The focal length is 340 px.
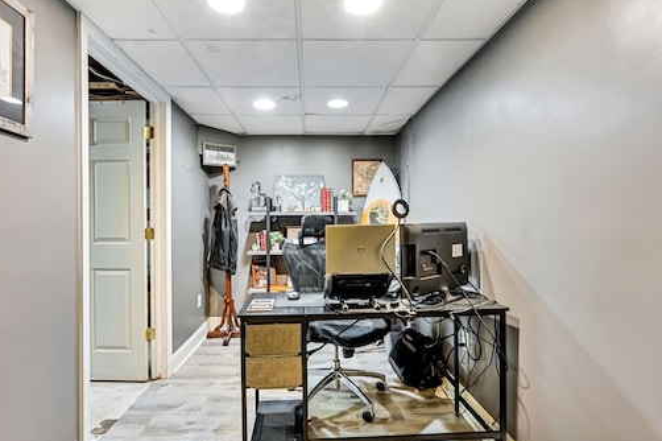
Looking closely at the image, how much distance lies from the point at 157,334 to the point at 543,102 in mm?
3094

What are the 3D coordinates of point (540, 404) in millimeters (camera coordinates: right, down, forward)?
(989, 883, 1706)

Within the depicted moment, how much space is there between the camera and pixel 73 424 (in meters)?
1.62

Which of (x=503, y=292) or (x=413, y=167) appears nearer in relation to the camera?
(x=503, y=292)

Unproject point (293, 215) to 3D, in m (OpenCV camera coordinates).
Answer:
(-0.49, -0.06, 4.19)

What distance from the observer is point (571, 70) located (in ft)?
4.97

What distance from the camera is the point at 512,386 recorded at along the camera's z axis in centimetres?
192

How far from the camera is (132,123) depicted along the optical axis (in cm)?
275

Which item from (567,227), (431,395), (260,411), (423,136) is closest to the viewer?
(567,227)

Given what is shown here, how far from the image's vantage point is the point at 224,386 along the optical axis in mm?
2692

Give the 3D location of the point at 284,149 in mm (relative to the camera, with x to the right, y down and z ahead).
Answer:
(-616, -891, 4272)

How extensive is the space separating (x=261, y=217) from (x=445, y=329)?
2.44 metres

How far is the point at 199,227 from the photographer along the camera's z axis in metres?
3.74

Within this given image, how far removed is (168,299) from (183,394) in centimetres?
77

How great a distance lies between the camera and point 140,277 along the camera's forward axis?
2736 mm

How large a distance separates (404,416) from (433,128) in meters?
2.32

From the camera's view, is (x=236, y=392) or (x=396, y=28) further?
(x=236, y=392)

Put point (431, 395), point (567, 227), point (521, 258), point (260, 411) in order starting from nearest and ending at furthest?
point (567, 227) < point (521, 258) < point (260, 411) < point (431, 395)

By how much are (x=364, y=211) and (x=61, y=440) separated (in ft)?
11.1

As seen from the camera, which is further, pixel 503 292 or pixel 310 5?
pixel 503 292

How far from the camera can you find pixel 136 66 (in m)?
2.28

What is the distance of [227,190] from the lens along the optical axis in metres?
3.88

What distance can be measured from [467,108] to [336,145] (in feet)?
6.93
